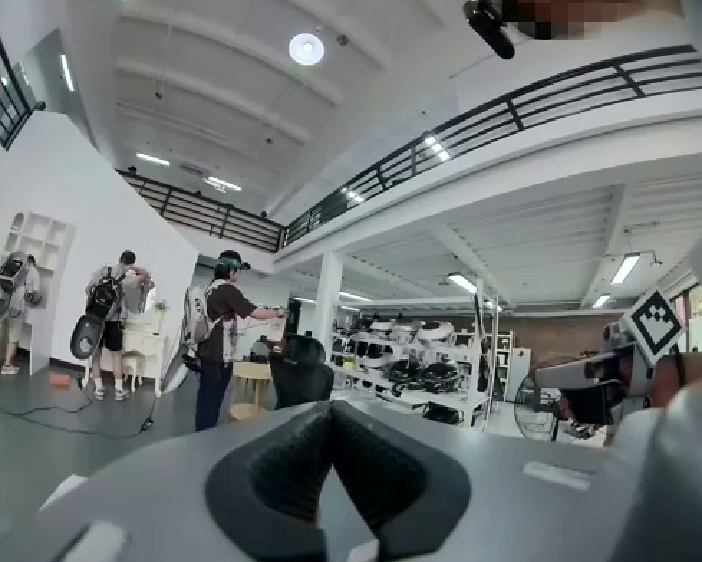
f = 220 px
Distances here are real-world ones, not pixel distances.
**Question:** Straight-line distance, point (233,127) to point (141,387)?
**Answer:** 625.7 centimeters

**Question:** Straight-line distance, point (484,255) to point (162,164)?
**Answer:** 894.9 centimeters

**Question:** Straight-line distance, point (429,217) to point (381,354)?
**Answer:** 164.7 centimeters

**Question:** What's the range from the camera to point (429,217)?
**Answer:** 204.4 centimeters

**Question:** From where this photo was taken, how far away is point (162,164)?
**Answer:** 503.8 centimeters

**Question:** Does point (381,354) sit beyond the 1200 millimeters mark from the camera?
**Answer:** yes

